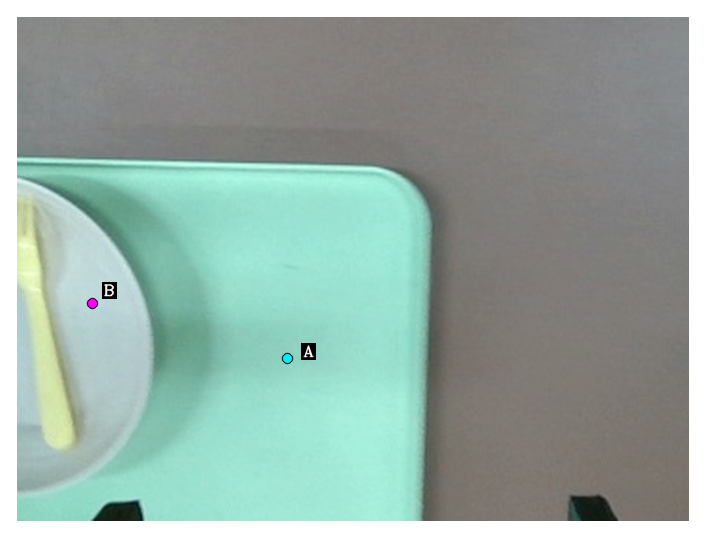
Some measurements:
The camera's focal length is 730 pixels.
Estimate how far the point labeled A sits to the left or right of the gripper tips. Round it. Lining my fingers up with the point labeled A takes a sideways move of 6 centimeters left.
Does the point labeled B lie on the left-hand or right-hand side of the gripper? Measured against the claw, the point labeled B lies left.
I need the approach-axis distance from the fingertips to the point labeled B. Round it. The fingertips would draw even with the point labeled B after a forward move of 29 centimeters.
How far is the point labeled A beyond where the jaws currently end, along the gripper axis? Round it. Depth-wise, along the approach, the point labeled A lies in front of the fingers by 28 centimeters.
